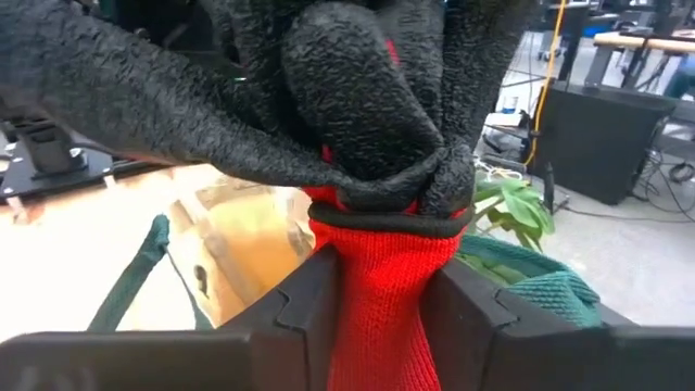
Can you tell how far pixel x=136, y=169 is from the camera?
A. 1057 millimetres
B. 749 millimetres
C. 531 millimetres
C
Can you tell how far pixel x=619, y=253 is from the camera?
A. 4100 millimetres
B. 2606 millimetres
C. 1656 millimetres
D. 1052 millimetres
C
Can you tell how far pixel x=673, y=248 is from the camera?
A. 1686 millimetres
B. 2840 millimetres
A
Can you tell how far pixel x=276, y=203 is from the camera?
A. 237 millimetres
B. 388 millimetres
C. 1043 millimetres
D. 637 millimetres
A
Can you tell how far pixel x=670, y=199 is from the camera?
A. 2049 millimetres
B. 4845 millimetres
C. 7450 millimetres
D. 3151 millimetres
A
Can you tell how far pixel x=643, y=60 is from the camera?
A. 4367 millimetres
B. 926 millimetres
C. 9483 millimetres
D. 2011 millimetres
D
